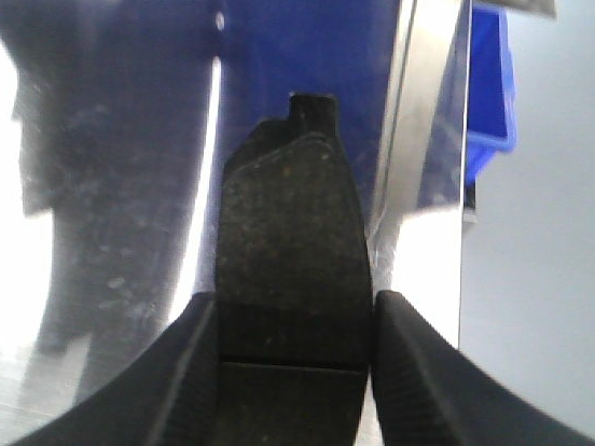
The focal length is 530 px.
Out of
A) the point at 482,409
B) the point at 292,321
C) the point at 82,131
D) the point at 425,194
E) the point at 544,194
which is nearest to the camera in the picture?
the point at 482,409

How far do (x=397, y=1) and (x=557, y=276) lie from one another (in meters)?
0.961

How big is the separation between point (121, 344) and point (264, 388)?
0.226 metres

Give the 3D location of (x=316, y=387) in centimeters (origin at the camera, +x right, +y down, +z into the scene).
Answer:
(0.4, 3.6, 12.0)

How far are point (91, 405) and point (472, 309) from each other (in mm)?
1188

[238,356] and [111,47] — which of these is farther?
[111,47]

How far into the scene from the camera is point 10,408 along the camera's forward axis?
12.01 inches

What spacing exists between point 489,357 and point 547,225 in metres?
0.362

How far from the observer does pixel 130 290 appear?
1.107 ft

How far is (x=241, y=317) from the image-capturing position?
0.118m

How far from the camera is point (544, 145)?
1361mm

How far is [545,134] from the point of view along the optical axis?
4.517 feet

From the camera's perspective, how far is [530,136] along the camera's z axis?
1368 mm

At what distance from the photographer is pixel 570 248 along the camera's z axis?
125.9cm

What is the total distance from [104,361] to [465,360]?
273 millimetres

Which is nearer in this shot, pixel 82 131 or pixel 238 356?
pixel 238 356

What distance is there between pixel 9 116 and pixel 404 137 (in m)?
0.303

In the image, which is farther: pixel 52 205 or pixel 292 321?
pixel 52 205

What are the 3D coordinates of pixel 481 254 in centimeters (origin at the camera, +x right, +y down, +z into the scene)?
(42.2, 7.3, 123.4)

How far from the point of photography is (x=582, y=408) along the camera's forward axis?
111.5 centimetres

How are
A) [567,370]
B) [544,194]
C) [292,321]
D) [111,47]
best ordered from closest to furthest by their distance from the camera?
[292,321] → [111,47] → [567,370] → [544,194]

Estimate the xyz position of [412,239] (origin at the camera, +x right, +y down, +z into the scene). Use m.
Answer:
(0.074, 0.011, 0.347)

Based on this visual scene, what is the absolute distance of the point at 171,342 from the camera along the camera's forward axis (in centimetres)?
9.9
